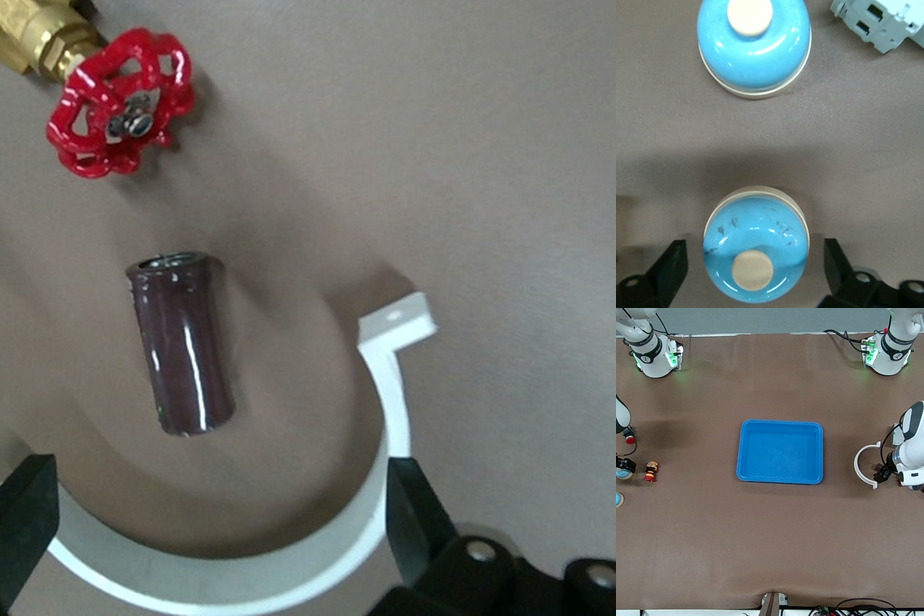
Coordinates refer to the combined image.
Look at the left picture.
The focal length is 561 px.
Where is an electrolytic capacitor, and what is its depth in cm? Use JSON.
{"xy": [181, 343], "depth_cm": 19.4}
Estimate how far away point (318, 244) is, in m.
0.20
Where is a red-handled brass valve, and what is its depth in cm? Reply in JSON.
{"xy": [86, 82], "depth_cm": 15.1}
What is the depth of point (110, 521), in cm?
25.0
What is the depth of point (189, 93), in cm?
18.0
